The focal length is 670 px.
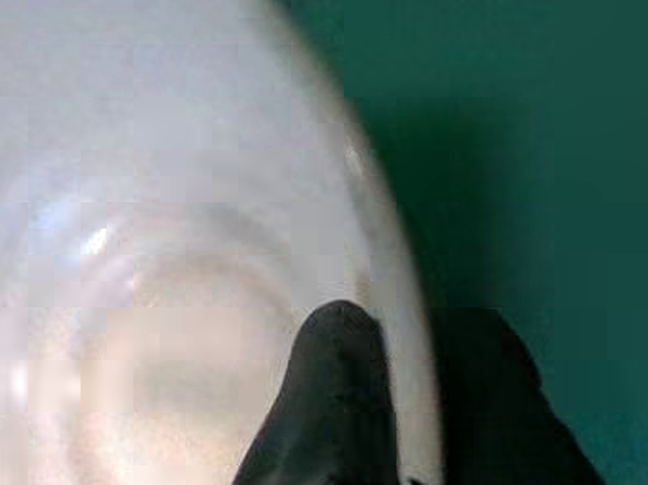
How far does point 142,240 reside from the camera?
0.463 feet

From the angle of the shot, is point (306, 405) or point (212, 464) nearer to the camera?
point (306, 405)

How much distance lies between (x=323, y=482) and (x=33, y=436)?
114 mm

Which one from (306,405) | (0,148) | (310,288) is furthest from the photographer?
(0,148)

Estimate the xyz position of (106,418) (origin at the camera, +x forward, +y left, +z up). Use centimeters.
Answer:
(14.3, 4.7, -3.8)

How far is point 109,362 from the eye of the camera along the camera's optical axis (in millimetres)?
144

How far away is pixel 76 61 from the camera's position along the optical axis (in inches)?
4.98

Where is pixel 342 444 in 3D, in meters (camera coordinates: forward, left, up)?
(0.062, -0.002, -0.019)

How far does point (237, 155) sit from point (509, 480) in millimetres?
75

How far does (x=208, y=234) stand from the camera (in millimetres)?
130

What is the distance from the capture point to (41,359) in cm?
15.2

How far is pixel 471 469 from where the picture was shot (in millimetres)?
62

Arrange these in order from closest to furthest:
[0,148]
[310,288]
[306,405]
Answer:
1. [306,405]
2. [310,288]
3. [0,148]

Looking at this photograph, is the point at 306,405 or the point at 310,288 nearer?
the point at 306,405

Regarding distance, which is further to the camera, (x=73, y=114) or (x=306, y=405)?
(x=73, y=114)

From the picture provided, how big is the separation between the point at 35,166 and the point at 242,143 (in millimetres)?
58

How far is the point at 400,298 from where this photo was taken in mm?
72

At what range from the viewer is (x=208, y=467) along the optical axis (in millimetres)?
125

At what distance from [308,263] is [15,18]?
0.231ft

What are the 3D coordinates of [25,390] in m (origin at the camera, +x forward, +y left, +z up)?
(0.153, 0.068, -0.034)

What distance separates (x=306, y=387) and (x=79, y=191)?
0.094 meters

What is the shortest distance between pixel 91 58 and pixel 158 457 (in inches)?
3.07

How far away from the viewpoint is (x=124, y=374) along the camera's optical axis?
0.463 ft
